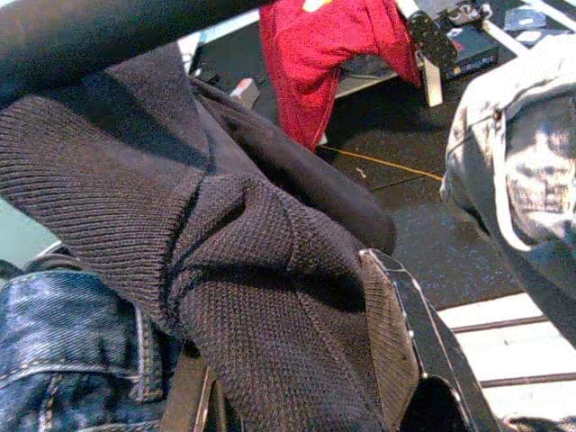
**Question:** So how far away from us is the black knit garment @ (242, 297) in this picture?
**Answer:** 3.0 inches

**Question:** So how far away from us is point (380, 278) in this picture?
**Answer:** 3.5 inches

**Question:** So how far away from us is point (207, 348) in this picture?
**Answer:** 2.7 inches

